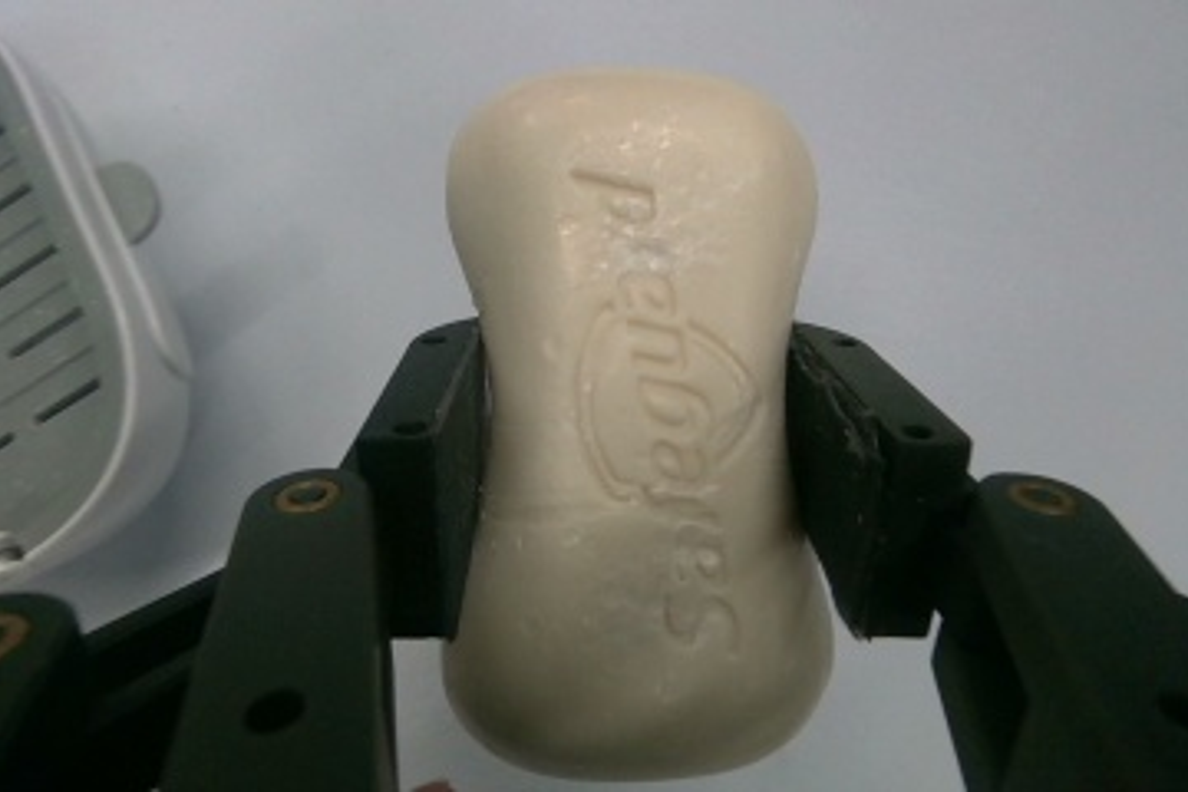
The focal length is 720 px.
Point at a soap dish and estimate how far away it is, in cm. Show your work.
Position in the image: (34, 344)
Endpoints: (37, 80), (37, 569)
Apparent size = 569 - 80 = 489 px
True size: about 10.5 cm
Depth = focal length * true size / apparent size = 720 * 10.5 / 489 = 15.5 cm
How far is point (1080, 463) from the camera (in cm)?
20.9
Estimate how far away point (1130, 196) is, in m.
0.230
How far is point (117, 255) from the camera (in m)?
0.151
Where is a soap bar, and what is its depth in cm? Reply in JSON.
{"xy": [638, 651], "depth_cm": 8.5}
